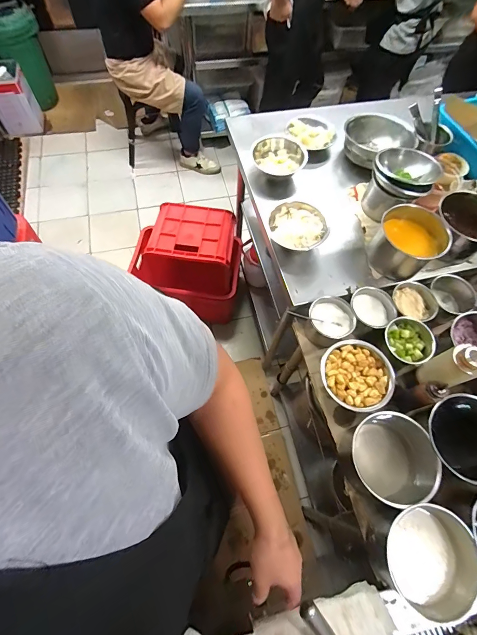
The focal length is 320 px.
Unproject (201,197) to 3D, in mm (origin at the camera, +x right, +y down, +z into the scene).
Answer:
(-224, -735, 1928)

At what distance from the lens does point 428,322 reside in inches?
33.84

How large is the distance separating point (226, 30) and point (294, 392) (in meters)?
1.832

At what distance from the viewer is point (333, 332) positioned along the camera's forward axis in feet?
2.569

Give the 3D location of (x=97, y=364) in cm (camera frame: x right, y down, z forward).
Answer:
(-7.2, 2.4, 16.1)

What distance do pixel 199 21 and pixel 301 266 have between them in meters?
1.582

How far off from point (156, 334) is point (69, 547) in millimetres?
120

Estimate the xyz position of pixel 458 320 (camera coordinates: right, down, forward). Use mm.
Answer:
(542, 8, 779)

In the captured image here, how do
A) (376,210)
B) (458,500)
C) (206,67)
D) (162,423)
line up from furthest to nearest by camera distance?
(206,67) > (376,210) > (458,500) > (162,423)

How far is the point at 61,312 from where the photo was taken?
15.0 cm

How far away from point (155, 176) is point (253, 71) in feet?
2.631

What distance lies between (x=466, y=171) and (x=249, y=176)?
0.640 meters

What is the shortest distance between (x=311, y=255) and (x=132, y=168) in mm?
1554

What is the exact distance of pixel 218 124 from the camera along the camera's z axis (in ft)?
6.228

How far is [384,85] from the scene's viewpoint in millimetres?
1727

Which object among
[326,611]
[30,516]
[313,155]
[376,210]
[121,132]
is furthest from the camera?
[121,132]

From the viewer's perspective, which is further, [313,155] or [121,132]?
[121,132]

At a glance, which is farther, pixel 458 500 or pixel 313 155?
pixel 313 155

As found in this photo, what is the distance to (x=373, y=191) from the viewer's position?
0.889 m

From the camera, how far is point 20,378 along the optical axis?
0.445 ft

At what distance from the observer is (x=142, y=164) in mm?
1946

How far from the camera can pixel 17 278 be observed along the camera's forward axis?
0.147m

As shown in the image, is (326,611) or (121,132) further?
(121,132)
